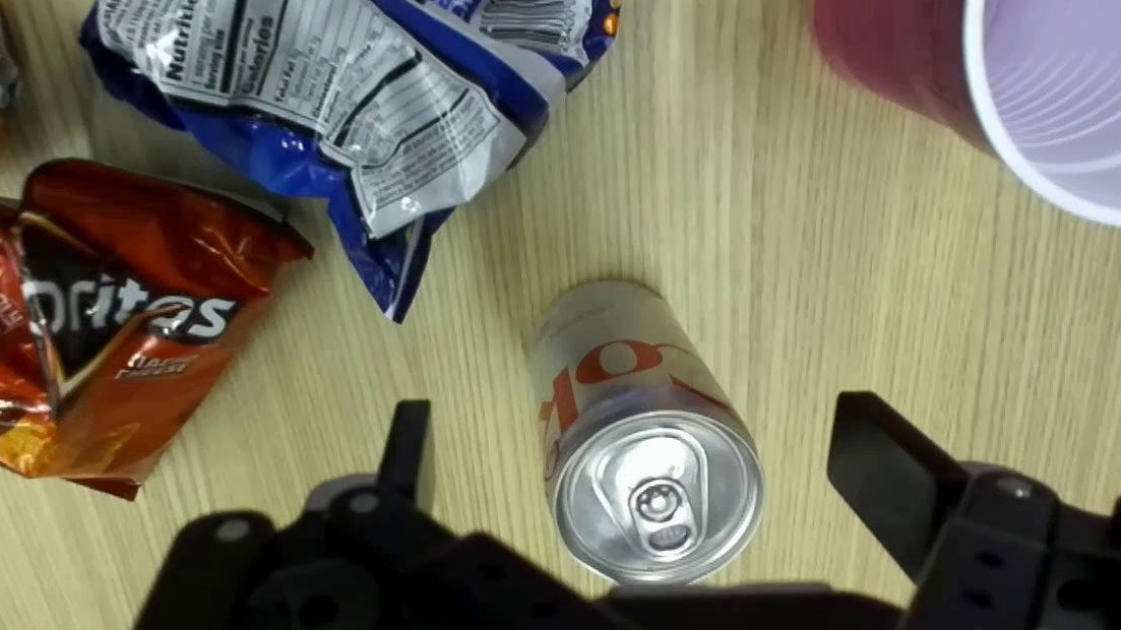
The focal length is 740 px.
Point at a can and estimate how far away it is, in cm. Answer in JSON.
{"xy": [619, 362], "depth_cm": 20.6}
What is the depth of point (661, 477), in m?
0.188
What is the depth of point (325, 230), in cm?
26.9
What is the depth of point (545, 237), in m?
0.270
